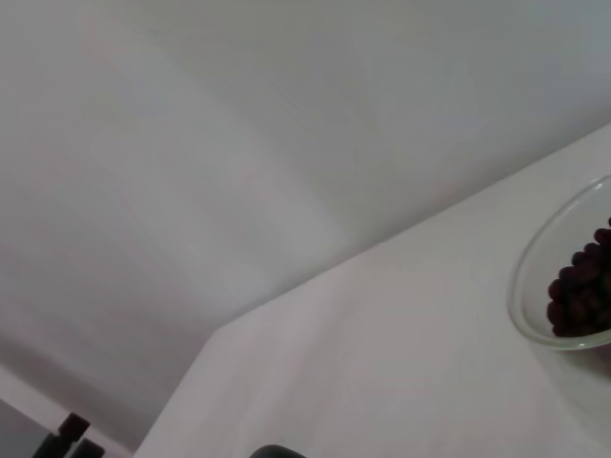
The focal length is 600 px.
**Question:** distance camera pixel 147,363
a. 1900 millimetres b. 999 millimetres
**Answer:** b

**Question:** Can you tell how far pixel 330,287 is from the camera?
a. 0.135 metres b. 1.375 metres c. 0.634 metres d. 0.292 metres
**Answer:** c

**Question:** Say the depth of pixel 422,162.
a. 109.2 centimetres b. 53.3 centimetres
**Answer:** b

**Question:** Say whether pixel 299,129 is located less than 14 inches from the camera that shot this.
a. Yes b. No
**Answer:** b

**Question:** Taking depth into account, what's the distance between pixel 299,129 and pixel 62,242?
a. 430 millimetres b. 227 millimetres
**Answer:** a

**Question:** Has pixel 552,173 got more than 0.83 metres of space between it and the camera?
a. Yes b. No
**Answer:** b

